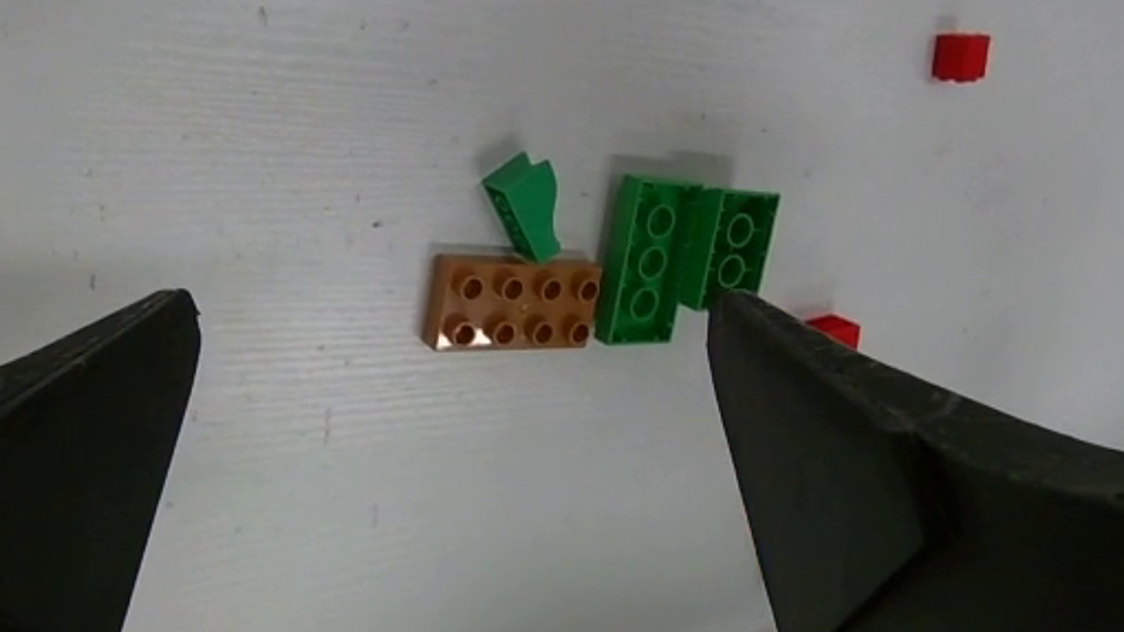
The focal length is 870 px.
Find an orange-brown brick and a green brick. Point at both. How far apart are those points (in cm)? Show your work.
Orange-brown brick: at (512, 302), depth ≈ 29.8 cm
Green brick: at (684, 256), depth ≈ 32.8 cm
Offset across the image ≈ 6.8 cm
Depth offset = 32.8 - 29.8 = 3.0 cm
Straight-line distance = √(offset across the image² + depth offset²) = √(6.8² + 3.0²) = 7.4 cm
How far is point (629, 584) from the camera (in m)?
0.377
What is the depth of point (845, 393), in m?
0.095
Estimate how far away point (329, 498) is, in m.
0.292
